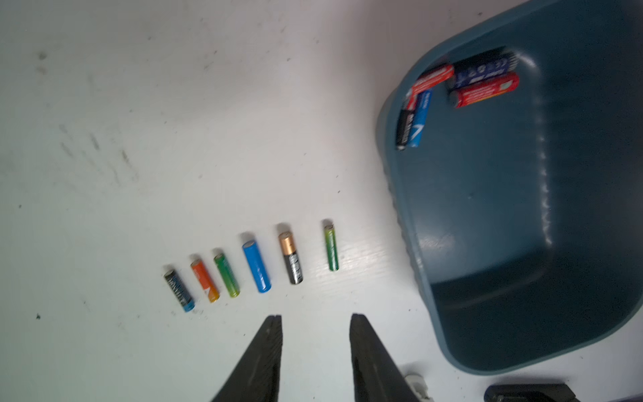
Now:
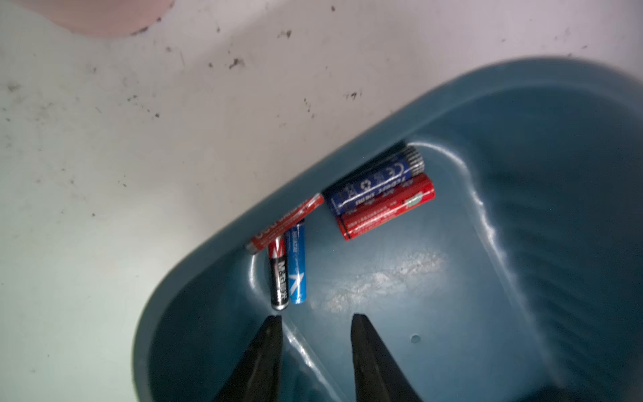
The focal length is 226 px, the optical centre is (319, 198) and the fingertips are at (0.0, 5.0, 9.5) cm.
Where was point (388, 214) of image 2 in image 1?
[488, 92]
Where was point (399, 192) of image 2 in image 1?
[497, 80]
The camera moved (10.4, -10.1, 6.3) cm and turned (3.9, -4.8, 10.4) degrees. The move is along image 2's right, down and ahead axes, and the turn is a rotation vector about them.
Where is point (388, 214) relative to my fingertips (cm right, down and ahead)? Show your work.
In image 1: (488, 92)
Lens distortion: small, but non-square pixels can throw off triangulation
Depth by eye ≈ 10.9 cm
Right of the camera = (x - centre x) × depth / focal length = (388 - 319) × 10.9 / 226 = 3.3 cm
Down from the camera = (y - centre y) × depth / focal length = (214 - 198) × 10.9 / 226 = 0.8 cm
From the fingertips = (right, down, depth) - fingertips = (3.3, 0.8, 10.9) - (0.0, 5.0, 9.5) = (3.3, -4.2, 1.4) cm
Between the fingers? no
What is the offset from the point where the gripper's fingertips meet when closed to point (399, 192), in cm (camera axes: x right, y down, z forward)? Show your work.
In image 1: (497, 80)
Lens distortion: small
Without the rotation = (497, 80) rotated by (-3.9, 4.8, -10.4) degrees = (498, 59)
Disparity in y = 59 - 192 = -133 px
Pixels from centre = 59 - 198 = -139 px
Depth = (focal length × move down - pixels from centre × move ahead) / disparity = (226 × (-10.1) - (-139) × 6.3) / (-133) = (-2282.6 - (-875.7)) / (-133) = -1406.9 / (-133) = 10.6 cm
Right of the camera = (x - centre x) × depth / focal length = (399 - 319) × 10.6 / 226 = 3.8 cm
Down from the camera = (y - centre y) × depth / focal length = (192 - 198) × 10.6 / 226 = -0.3 cm
From the fingertips = (right, down, depth) - fingertips = (3.8, -0.3, 10.6) - (0.0, 5.0, 9.5) = (3.8, -5.3, 1.1) cm
Between the fingers? no
